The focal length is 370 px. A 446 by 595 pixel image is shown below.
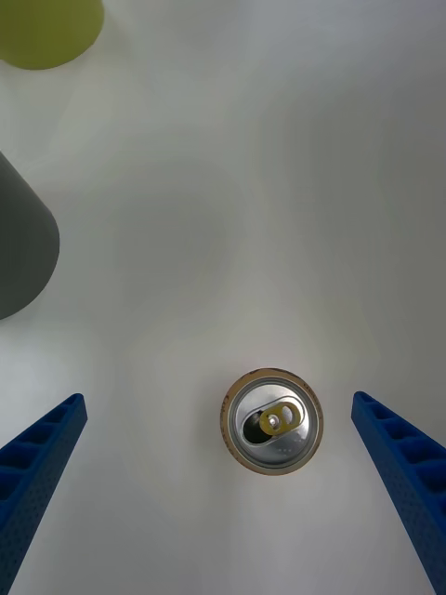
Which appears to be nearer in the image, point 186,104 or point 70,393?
point 70,393

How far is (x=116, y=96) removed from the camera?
0.453 meters

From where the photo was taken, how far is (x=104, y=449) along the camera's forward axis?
341mm

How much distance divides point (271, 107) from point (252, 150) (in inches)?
2.51

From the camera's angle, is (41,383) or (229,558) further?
(41,383)

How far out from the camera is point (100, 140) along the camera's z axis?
436mm

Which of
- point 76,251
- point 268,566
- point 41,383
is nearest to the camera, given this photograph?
point 268,566

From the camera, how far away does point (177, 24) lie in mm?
477

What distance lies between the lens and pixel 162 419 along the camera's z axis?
1.130ft

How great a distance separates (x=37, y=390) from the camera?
361mm

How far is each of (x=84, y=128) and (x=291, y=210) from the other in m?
0.273

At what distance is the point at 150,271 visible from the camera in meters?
0.385

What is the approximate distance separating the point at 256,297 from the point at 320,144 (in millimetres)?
195

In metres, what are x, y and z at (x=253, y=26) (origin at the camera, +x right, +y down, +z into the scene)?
(0.041, -0.352, 0.466)

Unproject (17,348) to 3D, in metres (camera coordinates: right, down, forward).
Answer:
(-0.211, 0.050, 0.374)

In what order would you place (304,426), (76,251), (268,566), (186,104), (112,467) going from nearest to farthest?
1. (304,426)
2. (268,566)
3. (112,467)
4. (76,251)
5. (186,104)

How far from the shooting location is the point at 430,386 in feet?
1.096

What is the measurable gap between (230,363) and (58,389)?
0.173m

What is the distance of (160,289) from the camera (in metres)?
0.379

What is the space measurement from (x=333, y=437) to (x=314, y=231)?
0.203m

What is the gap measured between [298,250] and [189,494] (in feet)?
0.841

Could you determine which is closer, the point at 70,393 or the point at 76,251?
the point at 70,393

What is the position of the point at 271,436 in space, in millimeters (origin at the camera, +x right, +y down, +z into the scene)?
(30, 82, 218)
